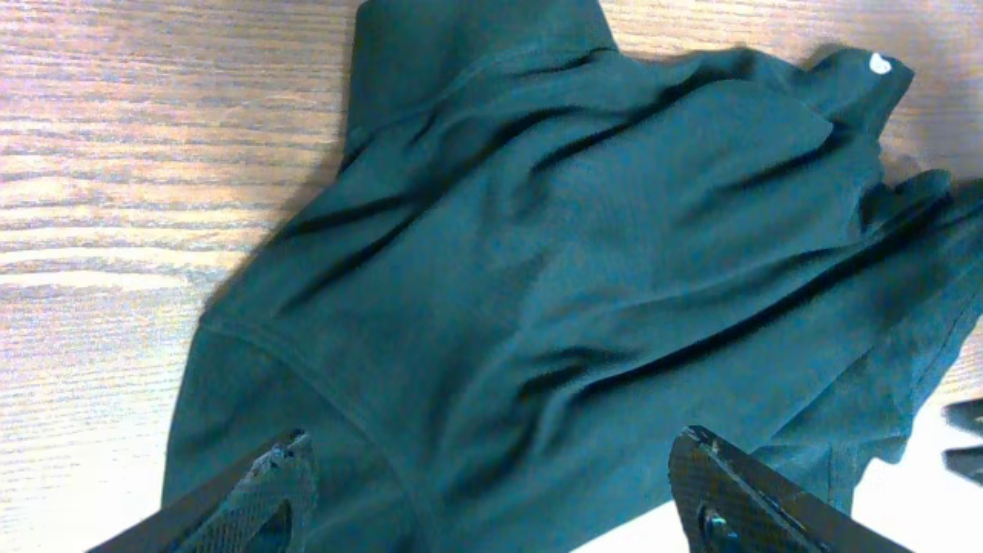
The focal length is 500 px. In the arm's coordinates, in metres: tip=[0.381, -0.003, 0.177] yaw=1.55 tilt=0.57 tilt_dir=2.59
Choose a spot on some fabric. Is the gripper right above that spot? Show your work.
Fabric: at (608, 258)
Where the gripper would land: (388, 348)
Error right in the image ≈ 0.125 m
Error up in the image ≈ 0.051 m
Image right, in the arm's axes = (cos(yaw), sin(yaw)) = (cos(1.55), sin(1.55)) = (0.021, 1.000)
Image up, in the arm's axes = (-sin(yaw), cos(yaw)) = (-1.000, 0.021)
Move = error right × image right + error up × image up = 0.125 × (0.021, 1.000) + 0.051 × (-1.000, 0.021) = (-0.048, 0.126) m
Target = tip + move = (0.381, -0.003) + (-0.048, 0.126) = (0.333, 0.123) m
Distance to move = √((-0.048)² + 0.126²) = 0.135 m
Lined up (within 0.02 m)? 0.135 ≥ 0.02, so no
